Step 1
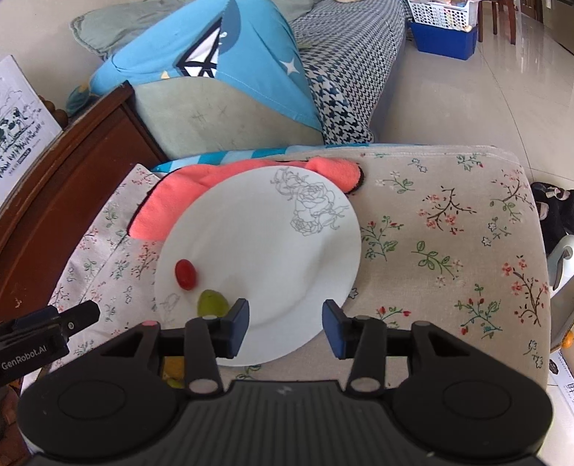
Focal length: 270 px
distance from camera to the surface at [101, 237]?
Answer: 35.3 centimetres
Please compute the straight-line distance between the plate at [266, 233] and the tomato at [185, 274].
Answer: 8.6 centimetres
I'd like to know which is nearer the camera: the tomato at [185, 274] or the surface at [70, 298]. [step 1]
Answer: the tomato at [185, 274]
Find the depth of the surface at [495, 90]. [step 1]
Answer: 83.0 centimetres
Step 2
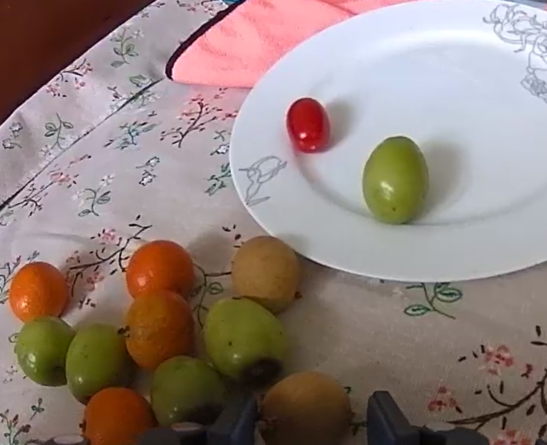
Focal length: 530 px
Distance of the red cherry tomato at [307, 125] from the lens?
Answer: 24.8 centimetres
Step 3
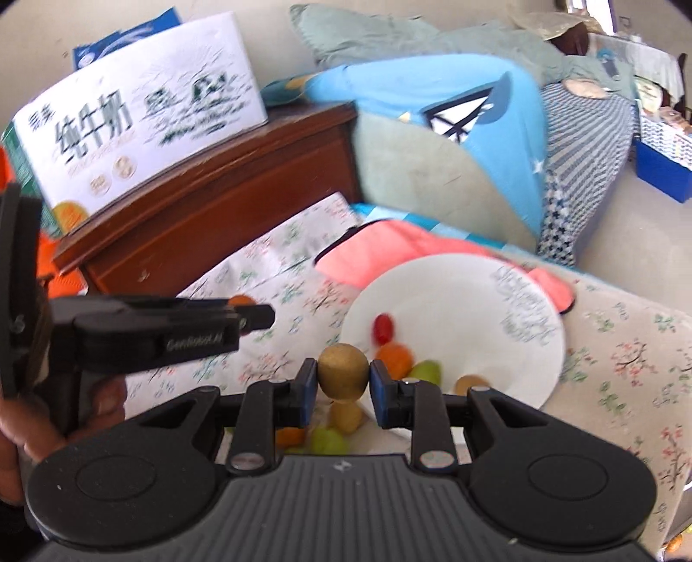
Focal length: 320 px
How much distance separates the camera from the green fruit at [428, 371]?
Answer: 23.1 centimetres
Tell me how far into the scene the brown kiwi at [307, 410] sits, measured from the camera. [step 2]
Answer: 14.9 centimetres
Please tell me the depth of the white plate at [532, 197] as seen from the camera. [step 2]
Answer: 19.8 centimetres
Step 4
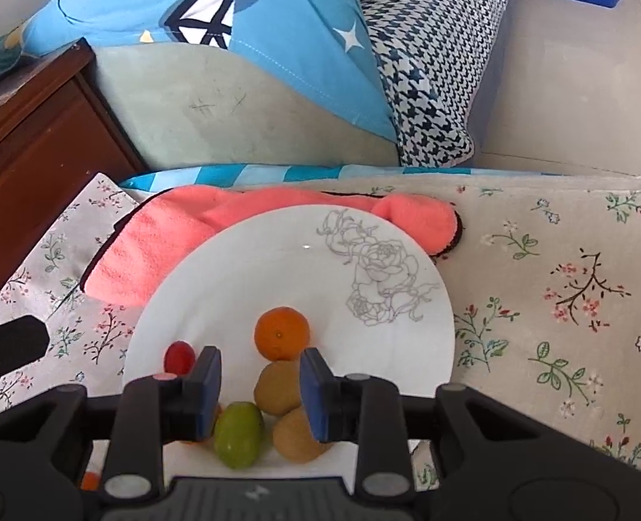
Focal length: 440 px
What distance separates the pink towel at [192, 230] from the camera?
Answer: 32.6 centimetres
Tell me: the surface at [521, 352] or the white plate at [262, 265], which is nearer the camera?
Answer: the surface at [521, 352]
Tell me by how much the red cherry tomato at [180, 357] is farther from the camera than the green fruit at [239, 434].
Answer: 4.7 centimetres
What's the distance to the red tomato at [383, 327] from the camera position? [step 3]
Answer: 28.3 centimetres
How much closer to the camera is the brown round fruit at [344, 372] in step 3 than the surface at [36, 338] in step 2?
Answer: 7.5 centimetres
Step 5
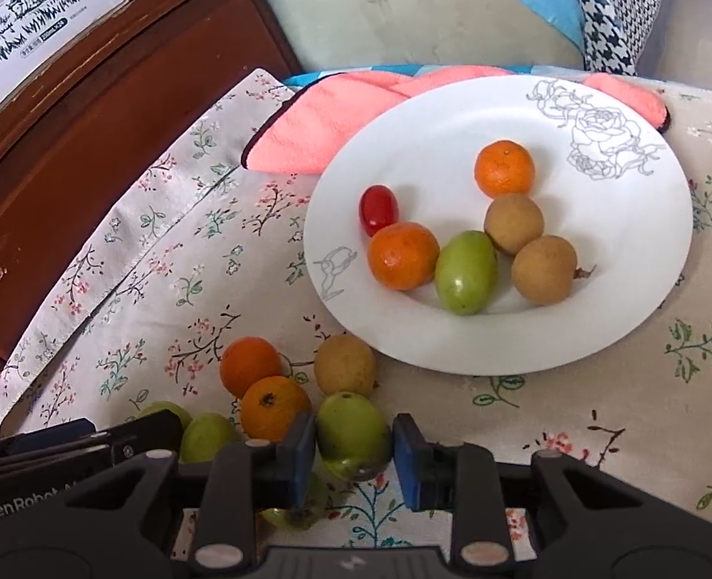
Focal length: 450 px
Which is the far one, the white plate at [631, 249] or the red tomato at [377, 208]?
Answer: the red tomato
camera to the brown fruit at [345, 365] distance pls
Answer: 17.9 centimetres
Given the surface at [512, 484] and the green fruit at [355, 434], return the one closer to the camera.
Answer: the surface at [512, 484]
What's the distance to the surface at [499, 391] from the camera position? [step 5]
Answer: 16.6 centimetres
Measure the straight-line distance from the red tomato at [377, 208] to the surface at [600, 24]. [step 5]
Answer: 33.1 centimetres
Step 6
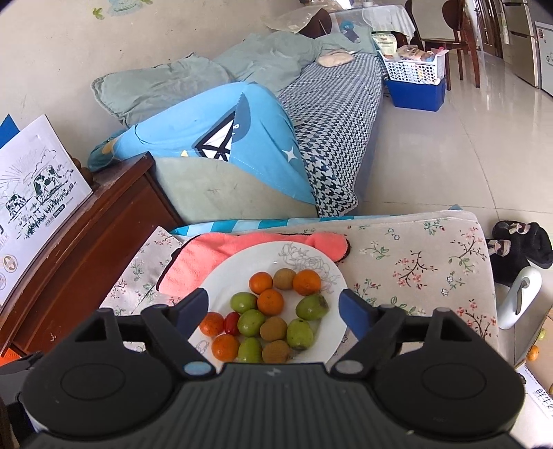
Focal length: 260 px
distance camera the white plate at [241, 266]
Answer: 35.4 centimetres
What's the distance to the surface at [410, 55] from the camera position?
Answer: 106.3 centimetres
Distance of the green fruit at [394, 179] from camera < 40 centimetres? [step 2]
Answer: yes
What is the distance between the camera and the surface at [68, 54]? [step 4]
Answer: 37.0 centimetres
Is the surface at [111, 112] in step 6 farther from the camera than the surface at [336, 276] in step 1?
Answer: yes
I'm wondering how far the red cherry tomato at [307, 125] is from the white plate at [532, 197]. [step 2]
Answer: 10.7 centimetres
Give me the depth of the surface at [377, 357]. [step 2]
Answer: 17.5 centimetres
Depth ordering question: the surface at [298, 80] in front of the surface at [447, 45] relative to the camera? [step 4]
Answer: yes
